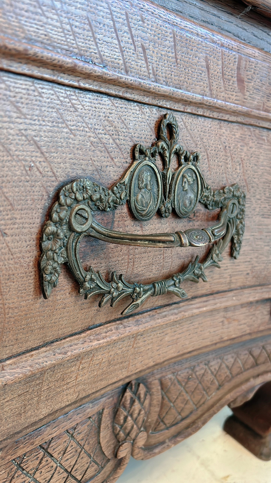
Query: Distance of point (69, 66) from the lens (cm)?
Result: Around 22.7 cm
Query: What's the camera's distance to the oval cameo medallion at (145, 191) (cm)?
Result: Around 26.8 cm
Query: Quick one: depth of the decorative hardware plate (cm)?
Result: Around 26.9 cm
